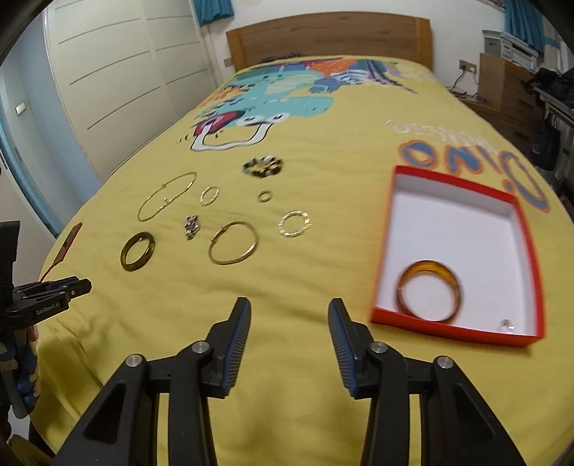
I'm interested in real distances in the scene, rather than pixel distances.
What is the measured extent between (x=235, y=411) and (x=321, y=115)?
62.4cm

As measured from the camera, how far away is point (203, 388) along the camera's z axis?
0.190 feet

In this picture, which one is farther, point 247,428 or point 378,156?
point 378,156

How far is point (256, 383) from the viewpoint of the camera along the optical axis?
16.5 cm

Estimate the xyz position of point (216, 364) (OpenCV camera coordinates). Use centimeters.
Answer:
(-2.5, 4.5, 6.7)

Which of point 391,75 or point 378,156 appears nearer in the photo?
point 378,156

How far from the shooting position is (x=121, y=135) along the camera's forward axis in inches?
37.80

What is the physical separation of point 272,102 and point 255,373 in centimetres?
82.0

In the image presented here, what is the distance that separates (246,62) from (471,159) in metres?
1.86

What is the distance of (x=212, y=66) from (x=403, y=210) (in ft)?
7.11

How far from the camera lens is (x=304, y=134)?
45.8cm

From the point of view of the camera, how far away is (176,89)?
1.28 metres

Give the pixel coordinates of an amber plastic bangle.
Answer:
(429, 291)

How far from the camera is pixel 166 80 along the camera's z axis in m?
1.16

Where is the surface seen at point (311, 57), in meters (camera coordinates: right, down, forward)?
(0.158, -1.179, 1.193)

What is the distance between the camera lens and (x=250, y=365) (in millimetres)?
177

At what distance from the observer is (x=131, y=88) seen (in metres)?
0.92

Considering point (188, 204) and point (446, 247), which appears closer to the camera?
point (446, 247)
